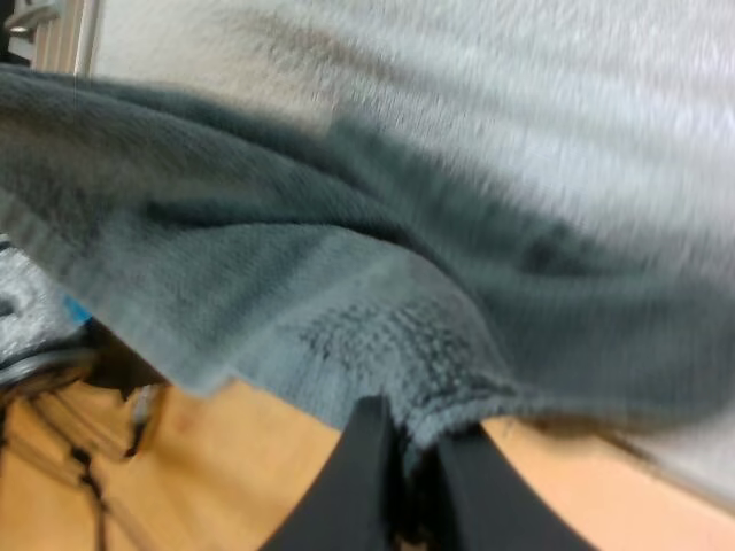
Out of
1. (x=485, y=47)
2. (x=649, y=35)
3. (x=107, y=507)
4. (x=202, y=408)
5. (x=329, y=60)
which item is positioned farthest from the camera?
(x=107, y=507)

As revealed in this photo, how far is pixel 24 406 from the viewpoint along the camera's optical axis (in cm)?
68.5

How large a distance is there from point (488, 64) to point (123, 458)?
1.435ft

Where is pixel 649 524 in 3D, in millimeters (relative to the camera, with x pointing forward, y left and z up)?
(336, -130, -114)

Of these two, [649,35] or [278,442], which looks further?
[278,442]

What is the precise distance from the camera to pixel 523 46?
37.3cm

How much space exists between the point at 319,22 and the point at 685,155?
25.2cm

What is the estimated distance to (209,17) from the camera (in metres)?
0.53

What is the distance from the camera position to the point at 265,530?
494mm

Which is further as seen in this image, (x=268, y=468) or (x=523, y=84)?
(x=268, y=468)

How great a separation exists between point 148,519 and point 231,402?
0.15 metres

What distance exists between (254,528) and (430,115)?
12.25 inches

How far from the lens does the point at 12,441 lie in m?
0.70

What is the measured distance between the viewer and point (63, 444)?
64.7cm

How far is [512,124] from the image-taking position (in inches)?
14.54

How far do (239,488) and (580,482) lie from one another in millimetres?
258

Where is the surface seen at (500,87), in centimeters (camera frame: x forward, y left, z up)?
(37.5, -6.6, 10.6)

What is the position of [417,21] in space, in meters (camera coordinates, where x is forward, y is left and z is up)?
(0.414, -0.024, 0.156)

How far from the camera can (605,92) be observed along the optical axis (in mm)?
345

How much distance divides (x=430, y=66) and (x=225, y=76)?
181mm

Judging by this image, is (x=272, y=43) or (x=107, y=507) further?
(x=107, y=507)

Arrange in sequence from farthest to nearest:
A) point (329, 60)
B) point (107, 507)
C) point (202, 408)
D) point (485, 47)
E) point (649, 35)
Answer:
point (107, 507) → point (202, 408) → point (329, 60) → point (485, 47) → point (649, 35)

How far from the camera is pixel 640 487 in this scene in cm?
34.1
